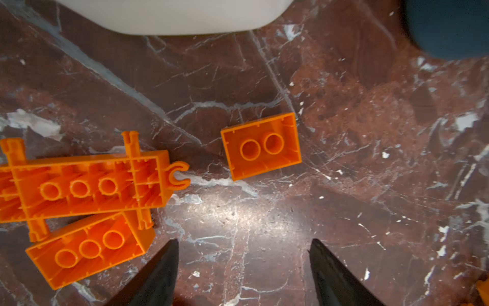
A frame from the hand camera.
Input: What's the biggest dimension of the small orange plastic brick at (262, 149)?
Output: 48 millimeters
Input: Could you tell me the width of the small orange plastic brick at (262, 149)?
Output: 32 millimeters
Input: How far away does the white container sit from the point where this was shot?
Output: 113 millimeters
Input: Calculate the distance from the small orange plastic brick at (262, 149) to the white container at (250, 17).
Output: 82 millimeters
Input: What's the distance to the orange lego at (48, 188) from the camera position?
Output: 103 millimeters
